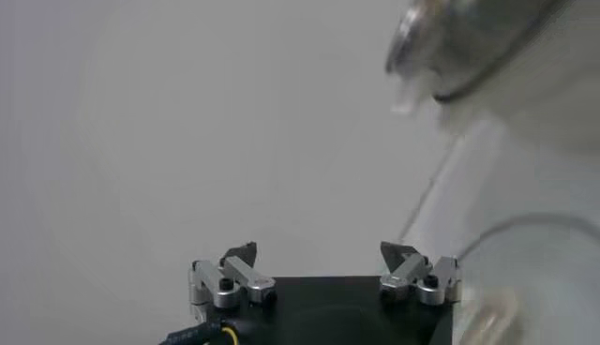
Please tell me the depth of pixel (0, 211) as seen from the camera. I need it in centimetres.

Its depth is about 67.0 centimetres.

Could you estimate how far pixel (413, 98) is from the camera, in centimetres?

Roughly 31.0 centimetres.

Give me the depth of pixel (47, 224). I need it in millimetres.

679 millimetres.

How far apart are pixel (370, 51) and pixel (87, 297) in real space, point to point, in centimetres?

Estimated: 83.6 centimetres.

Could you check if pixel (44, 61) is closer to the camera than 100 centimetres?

Yes

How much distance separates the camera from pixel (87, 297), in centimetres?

Roughly 71.0 centimetres from the viewpoint.

